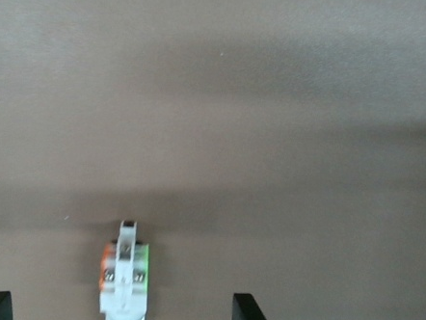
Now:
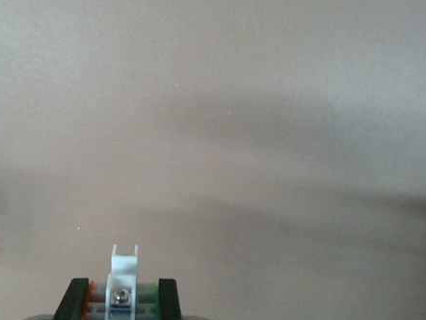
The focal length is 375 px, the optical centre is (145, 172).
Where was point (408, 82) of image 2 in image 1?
out of view
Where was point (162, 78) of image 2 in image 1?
[135, 24]
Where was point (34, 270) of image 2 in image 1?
[25, 271]
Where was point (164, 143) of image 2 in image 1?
[149, 102]
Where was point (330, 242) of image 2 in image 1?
[355, 188]
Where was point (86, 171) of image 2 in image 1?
[64, 150]
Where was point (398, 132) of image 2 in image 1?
[423, 47]
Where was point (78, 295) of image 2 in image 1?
on the gripper
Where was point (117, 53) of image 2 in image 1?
[76, 2]
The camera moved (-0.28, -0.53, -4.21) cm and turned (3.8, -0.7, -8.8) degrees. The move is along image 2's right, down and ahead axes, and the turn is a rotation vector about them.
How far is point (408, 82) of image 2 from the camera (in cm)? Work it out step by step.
Same point in image 1: out of view, so can't triangulate
Depth ≈ 26.2 cm
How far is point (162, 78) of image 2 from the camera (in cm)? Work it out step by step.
Same point in image 1: (135, 24)
Lens distortion: small
Corrected for the turn = (135, 24) rotated by (-3.8, 0.7, 8.8) degrees = (160, 53)
Parallax in y = 53 - 78 = -25 px
Pixels from centre = 53 - 172 = -119 px
Depth = (focal length × move down - pixels from centre × move ahead) / parallax = (375 × (-0.53) - (-119) × (-4.21)) / (-25) = (-198.75 - 500.99) / (-25) = -699.74 / (-25) = 28.0 cm
